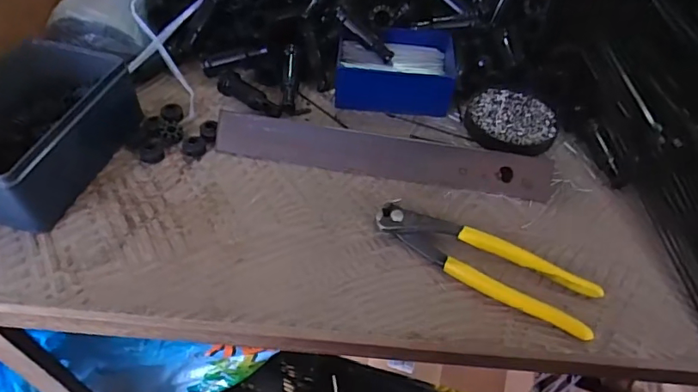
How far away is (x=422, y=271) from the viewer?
1.206ft

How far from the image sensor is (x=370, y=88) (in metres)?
0.48

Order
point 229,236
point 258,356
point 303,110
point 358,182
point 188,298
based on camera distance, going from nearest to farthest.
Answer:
point 188,298, point 229,236, point 358,182, point 303,110, point 258,356

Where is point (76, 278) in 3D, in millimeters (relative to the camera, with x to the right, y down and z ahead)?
(-193, 59, 353)

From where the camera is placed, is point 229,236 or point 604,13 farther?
point 604,13

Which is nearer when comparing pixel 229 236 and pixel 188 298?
pixel 188 298

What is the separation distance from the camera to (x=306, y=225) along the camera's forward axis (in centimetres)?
39.0

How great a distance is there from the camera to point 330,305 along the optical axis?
13.63 inches

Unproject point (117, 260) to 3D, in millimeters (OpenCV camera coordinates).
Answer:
(-169, 47, 364)

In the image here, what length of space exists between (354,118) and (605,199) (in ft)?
0.77

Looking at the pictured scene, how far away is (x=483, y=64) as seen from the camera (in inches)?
19.44

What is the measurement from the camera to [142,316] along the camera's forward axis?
1.106 ft

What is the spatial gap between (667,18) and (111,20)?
533mm

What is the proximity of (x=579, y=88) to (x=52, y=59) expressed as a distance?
0.49 m

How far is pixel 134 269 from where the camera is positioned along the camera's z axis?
0.36 m

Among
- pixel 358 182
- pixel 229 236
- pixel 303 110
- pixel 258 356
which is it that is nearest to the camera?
pixel 229 236

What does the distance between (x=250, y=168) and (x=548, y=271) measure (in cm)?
25.1

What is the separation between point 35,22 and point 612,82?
1.796ft

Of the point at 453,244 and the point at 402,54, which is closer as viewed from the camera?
the point at 453,244

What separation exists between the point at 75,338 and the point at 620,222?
57.5cm

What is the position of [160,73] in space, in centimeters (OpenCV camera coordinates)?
(-18.8, -12.2, 49.7)

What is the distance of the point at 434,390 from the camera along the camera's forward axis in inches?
40.97

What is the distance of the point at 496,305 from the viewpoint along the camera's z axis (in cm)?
35.3
